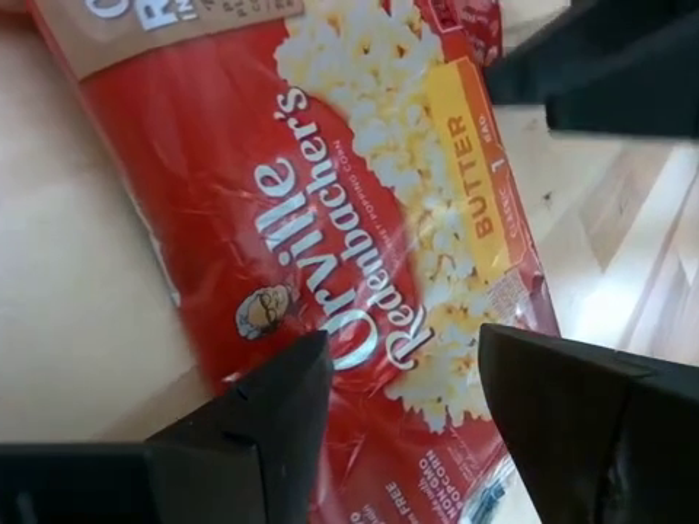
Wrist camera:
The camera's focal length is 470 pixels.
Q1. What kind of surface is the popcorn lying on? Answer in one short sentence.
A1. It is lying on a light-coloured wooden surface.

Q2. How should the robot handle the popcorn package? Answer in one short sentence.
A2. Grip it gently by its sides so the thin wrapper doesn't tear and the contents aren't crushed.

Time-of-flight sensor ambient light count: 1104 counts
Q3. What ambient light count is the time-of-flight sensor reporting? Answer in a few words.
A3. 1104 counts

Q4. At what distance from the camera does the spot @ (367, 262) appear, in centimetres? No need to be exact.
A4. 10cm

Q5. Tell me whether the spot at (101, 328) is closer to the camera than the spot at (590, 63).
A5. yes

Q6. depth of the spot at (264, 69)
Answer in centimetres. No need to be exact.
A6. 9cm

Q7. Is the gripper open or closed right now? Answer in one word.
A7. Open

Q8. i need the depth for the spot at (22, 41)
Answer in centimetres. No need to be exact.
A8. 9cm

